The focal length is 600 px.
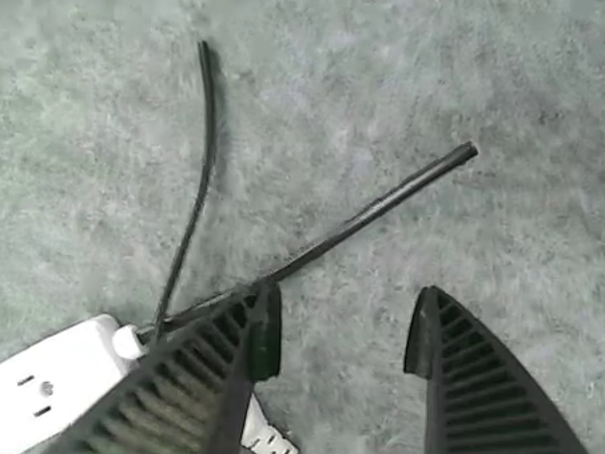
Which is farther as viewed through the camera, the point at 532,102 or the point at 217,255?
the point at 217,255

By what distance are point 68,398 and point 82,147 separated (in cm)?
8.7

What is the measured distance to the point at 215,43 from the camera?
0.210 m

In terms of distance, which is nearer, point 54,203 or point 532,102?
point 532,102

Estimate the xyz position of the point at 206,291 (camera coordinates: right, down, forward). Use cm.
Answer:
(-3.4, 2.3, 21.8)

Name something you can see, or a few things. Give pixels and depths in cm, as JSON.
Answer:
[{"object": "loose plug", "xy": [270, 443], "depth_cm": 21.7}]

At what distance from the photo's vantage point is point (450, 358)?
10.7cm

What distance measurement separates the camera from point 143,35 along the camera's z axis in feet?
0.703

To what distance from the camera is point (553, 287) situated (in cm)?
19.6

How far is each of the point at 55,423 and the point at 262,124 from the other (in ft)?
0.402

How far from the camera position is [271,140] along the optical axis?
20.9 centimetres

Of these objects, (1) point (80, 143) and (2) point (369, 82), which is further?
(1) point (80, 143)

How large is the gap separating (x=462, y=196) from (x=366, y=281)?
4.3 cm

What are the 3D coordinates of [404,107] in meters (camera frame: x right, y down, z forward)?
(0.034, -0.040, 0.200)

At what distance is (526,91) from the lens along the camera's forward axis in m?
0.192

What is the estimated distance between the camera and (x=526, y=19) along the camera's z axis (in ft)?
0.625

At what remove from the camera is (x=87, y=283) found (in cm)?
22.6

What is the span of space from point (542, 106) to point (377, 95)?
0.054m
